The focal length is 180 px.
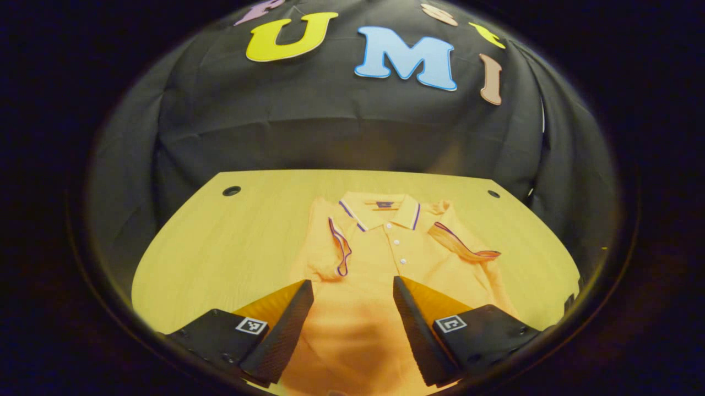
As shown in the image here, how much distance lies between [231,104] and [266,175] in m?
0.368

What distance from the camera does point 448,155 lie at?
59.3 cm

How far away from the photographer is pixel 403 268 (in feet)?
0.788

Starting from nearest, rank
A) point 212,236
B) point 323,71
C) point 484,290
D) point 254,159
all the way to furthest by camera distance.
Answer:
point 484,290 < point 212,236 < point 323,71 < point 254,159

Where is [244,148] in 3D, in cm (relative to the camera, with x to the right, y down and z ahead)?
(-41.5, -23.9, 55.2)

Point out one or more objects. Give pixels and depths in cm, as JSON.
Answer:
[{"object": "wooden table", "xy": [231, 248], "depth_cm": 24.5}, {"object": "orange polo shirt", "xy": [379, 259], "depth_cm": 25.7}]

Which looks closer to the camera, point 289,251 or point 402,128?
point 289,251

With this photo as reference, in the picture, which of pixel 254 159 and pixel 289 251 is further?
pixel 254 159

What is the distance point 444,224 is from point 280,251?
0.311 meters

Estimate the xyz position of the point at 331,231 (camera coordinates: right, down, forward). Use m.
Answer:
(-0.037, 0.053, 0.295)

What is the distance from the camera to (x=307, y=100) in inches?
18.76

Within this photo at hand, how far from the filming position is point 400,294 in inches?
4.48

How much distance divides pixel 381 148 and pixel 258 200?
1.461ft

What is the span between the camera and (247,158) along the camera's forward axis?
57.7 cm

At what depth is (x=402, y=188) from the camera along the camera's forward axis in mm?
481

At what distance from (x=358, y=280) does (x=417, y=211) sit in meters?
0.221

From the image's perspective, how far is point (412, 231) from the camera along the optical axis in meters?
0.311

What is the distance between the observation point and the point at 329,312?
0.572ft
